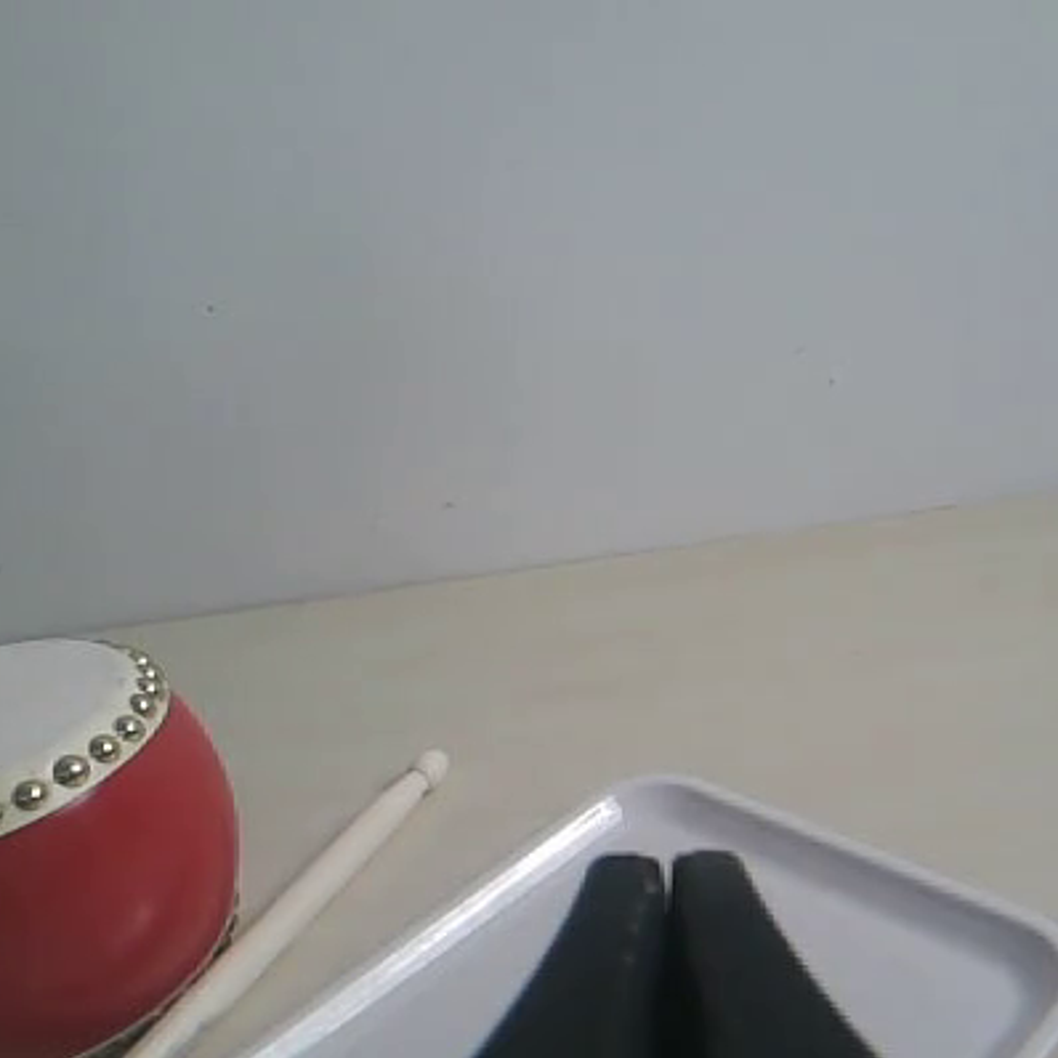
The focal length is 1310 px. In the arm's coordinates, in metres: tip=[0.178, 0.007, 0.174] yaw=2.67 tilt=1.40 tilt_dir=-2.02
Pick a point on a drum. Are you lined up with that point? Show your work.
Drum: at (9, 862)
Where the gripper would land if lowered straight down: below the image
Error right in the image: about -0.205 m
Error up in the image: about 0.201 m
Image right, in the arm's axes = (cos(yaw), sin(yaw)) = (cos(2.67), sin(2.67)) = (-0.891, 0.454)
Image up, in the arm's axes = (-sin(yaw), cos(yaw)) = (-0.454, -0.891)
Move = error right * image right + error up * image up = -0.205 * (-0.891, 0.454) + 0.201 * (-0.454, -0.891) = (0.091, -0.272) m
New position = tip + move = (0.178, 0.007) + (0.091, -0.272) = (0.269, -0.265) m
Length of the move = sqrt(0.091^2 + (-0.272)^2) = 0.287 m
Lined up (within 0.02 m)? 0.287 >= 0.02, so no
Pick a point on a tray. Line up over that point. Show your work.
Tray: at (979, 992)
Where the gripper would land if lowered straight down: below the image
Error right in the image: about 0.066 m
Error up in the image: about 0.189 m
Image right, in the arm's axes = (cos(yaw), sin(yaw)) = (cos(2.67), sin(2.67)) = (-0.891, 0.454)
Image up, in the arm's axes = (-sin(yaw), cos(yaw)) = (-0.454, -0.891)
Move = error right * image right + error up * image up = 0.066 * (-0.891, 0.454) + 0.189 * (-0.454, -0.891) = (-0.145, -0.138) m
New position = tip + move = (0.178, 0.007) + (-0.145, -0.138) = (0.033, -0.131) m
Length of the move = sqrt((-0.145)^2 + (-0.138)^2) = 0.200 m
Lined up already (within 0.02 m)? 0.200 >= 0.02, so no
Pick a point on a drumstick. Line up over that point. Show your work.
Drumstick: at (237, 976)
Where the gripper would land if lowered straight down: below the image
Error right in the image: about -0.170 m
Error up in the image: about 0.229 m
Image right, in the arm's axes = (cos(yaw), sin(yaw)) = (cos(2.67), sin(2.67)) = (-0.891, 0.454)
Image up, in the arm's axes = (-sin(yaw), cos(yaw)) = (-0.454, -0.891)
Move = error right * image right + error up * image up = -0.170 * (-0.891, 0.454) + 0.229 * (-0.454, -0.891) = (0.048, -0.281) m
New position = tip + move = (0.178, 0.007) + (0.048, -0.281) = (0.226, -0.274) m
Length of the move = sqrt(0.048^2 + (-0.281)^2) = 0.285 m
Lined up already (within 0.02 m)? 0.285 >= 0.02, so no
